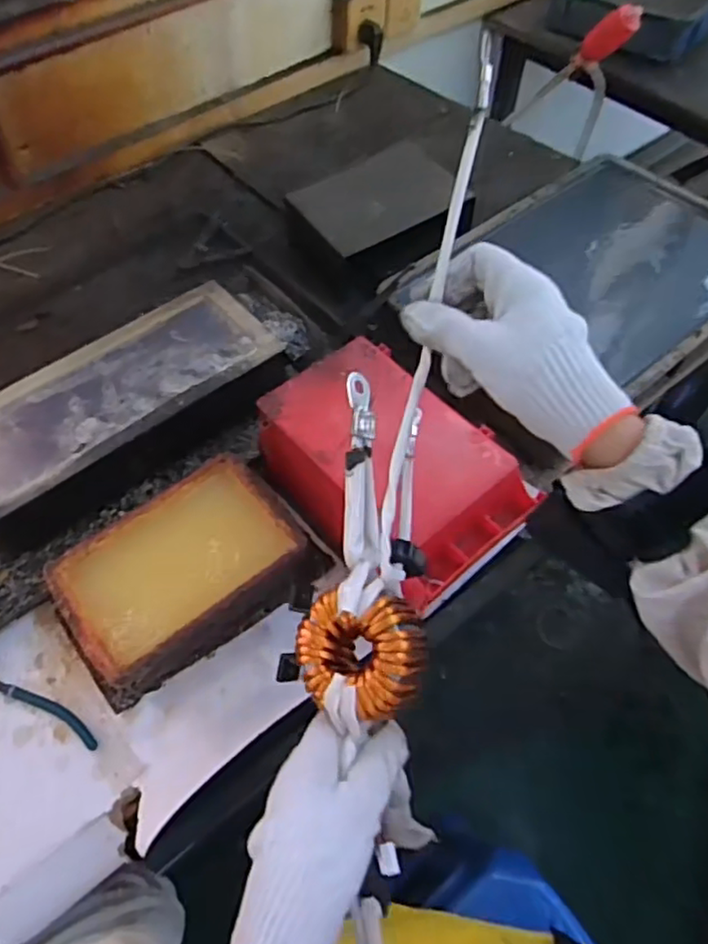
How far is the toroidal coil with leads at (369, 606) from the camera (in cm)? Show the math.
Edges: (494, 41), (345, 765)
Real size ~ 46.9 cm
Size in the image = sqrt((494 - 345)**2 + (765 - 41)**2) = 739 px
Focal length ~ 650 px
Depth = focal length * real size / size in the image = 650 * 46.9 / 739 = 41.3 cm
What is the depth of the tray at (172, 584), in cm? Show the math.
Edges: (73, 644), (285, 503)
Real size ~ 23.6 cm
Size in the image = sqrt((285 - 73)**2 + (644 - 503)**2) = 255 px
Depth = focal length * real size / size in the image = 650 * 23.6 / 255 = 60.2 cm
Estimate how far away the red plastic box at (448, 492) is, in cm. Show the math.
Edges: (296, 374), (485, 564)
Real size ~ 24.4 cm
Size in the image = sqrt((485 - 296)**2 + (564 - 374)**2) = 268 px
Depth = focal length * real size / size in the image = 650 * 24.4 / 268 = 59.2 cm
